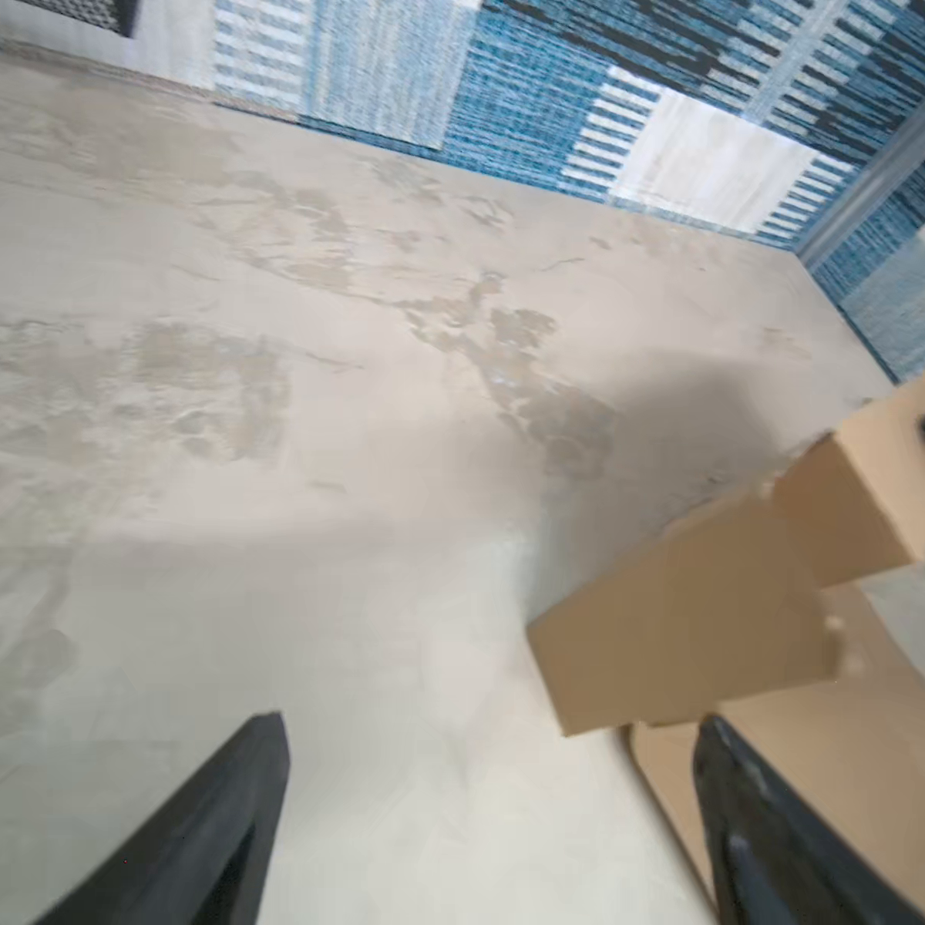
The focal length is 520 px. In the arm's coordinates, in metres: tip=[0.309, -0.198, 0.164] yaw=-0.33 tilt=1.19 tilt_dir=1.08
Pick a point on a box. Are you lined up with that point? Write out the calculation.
Box: pixel (713, 627)
Spot straight below the gripper: (338, 832)
Error right in the picture ≈ 0.094 m
Error up in the picture ≈ 0.045 m
Picture right, in the arm's axes = (cos(yaw), sin(yaw)) = (cos(-0.33), sin(-0.33)) = (0.946, -0.324)
Picture up, in the arm's axes = (-sin(yaw), cos(yaw)) = (0.324, 0.946)
Move = error right * picture right + error up * picture up = 0.094 * (0.946, -0.324) + 0.045 * (0.324, 0.946) = (0.104, 0.012) m
Target = tip + move = (0.309, -0.198) + (0.104, 0.012) = (0.413, -0.186) m
Distance to move = sqrt(0.104^2 + 0.012^2) = 0.105 m
Lined up (within 0.02 m)? 0.105 >= 0.02, so no
